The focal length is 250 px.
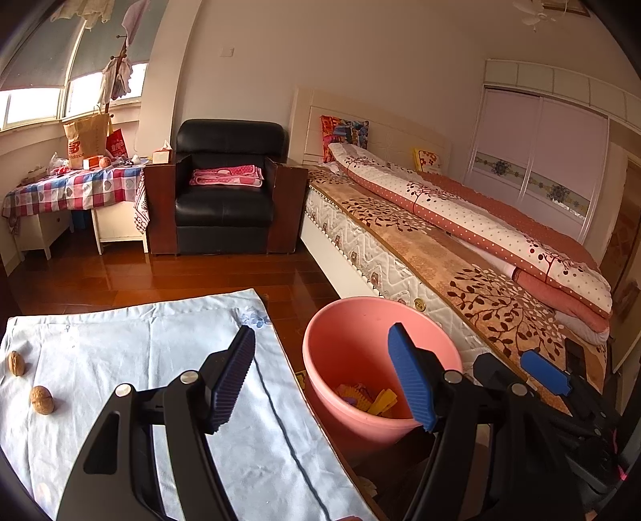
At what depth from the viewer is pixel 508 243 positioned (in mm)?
591

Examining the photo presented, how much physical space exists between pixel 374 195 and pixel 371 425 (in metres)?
1.139

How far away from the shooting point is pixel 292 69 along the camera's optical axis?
1.506 metres

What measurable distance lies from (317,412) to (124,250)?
1.588m

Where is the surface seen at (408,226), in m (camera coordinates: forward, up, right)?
(0.854, 0.138, 0.313)

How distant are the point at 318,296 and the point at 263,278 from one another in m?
0.308

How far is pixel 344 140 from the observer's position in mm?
1721

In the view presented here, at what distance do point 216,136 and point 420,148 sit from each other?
6.094 ft

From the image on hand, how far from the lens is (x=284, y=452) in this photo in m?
0.188

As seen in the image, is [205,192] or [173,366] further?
[205,192]

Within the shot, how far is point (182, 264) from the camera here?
124.1 cm

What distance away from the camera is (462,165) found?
8.316ft

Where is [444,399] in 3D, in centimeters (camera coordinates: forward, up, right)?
(7.2, -4.9, 4.5)

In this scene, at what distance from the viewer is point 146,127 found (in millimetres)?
1272

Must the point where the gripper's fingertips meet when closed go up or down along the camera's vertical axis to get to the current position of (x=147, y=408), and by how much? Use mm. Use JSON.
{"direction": "down", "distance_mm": 18}

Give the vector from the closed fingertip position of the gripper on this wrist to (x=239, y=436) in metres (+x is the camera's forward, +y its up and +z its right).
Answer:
(0.065, -0.139, -0.083)

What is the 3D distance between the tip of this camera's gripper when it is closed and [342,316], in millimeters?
255

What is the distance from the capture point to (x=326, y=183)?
1.305 metres

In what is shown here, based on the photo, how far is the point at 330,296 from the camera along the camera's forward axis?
1.263 metres

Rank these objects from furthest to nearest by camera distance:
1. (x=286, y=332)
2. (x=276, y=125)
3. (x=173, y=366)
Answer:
(x=276, y=125), (x=286, y=332), (x=173, y=366)

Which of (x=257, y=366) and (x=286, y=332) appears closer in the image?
(x=257, y=366)

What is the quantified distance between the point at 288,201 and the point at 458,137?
2362 mm

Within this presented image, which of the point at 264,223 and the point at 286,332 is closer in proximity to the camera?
the point at 286,332

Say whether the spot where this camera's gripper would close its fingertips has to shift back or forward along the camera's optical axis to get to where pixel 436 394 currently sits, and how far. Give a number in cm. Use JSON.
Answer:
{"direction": "back", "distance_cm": 5.6}

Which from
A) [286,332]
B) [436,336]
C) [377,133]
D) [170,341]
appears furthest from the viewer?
[377,133]

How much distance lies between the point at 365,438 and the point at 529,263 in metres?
0.647

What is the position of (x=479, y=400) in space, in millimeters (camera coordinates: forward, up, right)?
(65, -49, 56)
